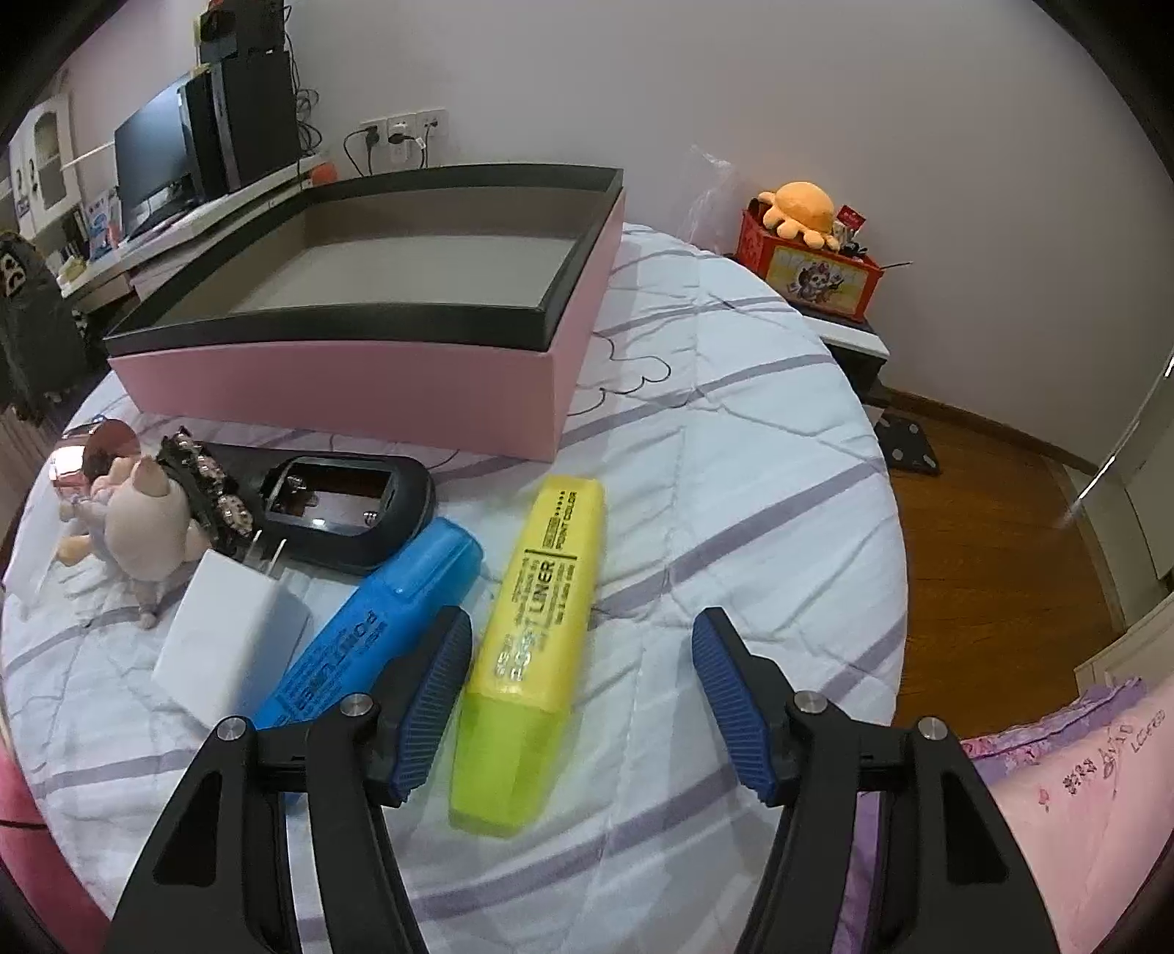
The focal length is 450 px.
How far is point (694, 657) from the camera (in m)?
0.115
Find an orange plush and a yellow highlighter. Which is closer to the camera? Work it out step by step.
Orange plush: pixel (803, 208), depth ~ 74.8 cm
Yellow highlighter: pixel (533, 646), depth ~ 10.6 cm
Compare the depths: 10.6 < 74.8
Closer: yellow highlighter
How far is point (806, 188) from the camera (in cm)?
72.7
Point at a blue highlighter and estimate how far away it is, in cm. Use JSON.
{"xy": [367, 624], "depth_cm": 10.6}
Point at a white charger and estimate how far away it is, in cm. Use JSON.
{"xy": [228, 638], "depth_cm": 9.5}
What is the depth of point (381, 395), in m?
0.148
